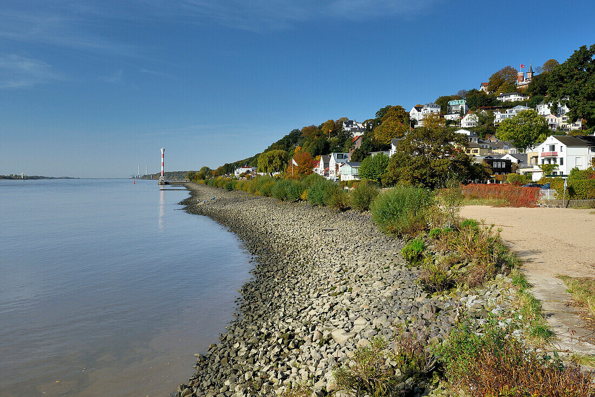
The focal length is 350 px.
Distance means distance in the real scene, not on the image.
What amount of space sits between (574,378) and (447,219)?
9.16 meters

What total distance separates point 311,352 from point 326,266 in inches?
279

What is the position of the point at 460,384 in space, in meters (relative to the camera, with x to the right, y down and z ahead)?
(2.01, 2.29, 4.35)

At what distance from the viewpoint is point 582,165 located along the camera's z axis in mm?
49750

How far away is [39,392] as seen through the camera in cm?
734

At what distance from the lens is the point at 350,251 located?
48.9ft

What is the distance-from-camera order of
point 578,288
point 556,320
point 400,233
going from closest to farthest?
point 556,320
point 578,288
point 400,233

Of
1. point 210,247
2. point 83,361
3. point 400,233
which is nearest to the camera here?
point 83,361

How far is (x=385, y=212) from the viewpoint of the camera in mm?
15531

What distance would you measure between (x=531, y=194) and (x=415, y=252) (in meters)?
19.2

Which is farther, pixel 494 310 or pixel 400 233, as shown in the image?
pixel 400 233

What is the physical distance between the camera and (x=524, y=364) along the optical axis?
4039 millimetres

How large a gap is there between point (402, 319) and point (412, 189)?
9.48 metres

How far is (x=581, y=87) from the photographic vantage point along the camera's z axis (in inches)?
1190

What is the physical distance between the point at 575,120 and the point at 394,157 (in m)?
16.3

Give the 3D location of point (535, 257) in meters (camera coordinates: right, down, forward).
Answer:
(6.73, 1.67, 9.98)

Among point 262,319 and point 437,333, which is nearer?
point 437,333

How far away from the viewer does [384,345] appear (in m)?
5.99

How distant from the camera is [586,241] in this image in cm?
1210

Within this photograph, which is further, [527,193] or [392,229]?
[527,193]

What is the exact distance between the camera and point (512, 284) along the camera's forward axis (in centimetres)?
752

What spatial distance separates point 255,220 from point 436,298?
987 inches

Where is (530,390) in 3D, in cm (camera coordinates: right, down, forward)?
(241, 199, 366)
